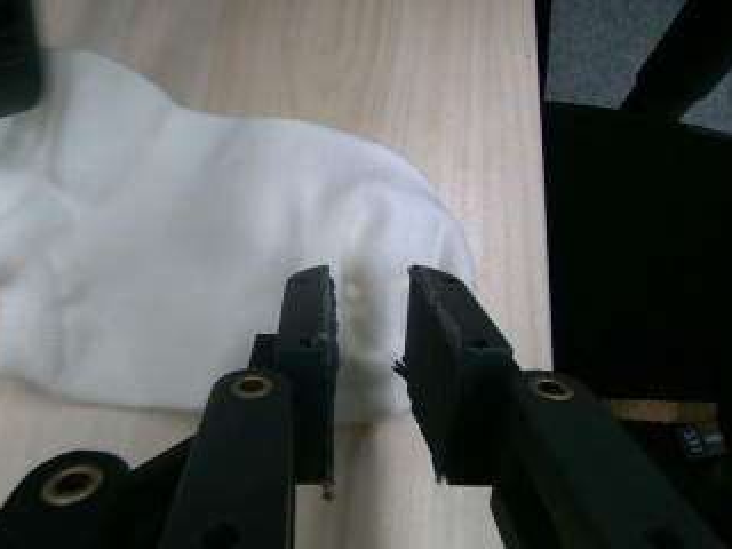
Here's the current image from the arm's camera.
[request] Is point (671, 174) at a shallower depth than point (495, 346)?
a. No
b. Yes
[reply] a. No
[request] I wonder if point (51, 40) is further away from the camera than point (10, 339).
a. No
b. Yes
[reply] b. Yes
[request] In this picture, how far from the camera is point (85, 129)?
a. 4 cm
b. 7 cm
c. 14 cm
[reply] c. 14 cm
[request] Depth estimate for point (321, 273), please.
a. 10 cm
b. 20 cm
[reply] a. 10 cm
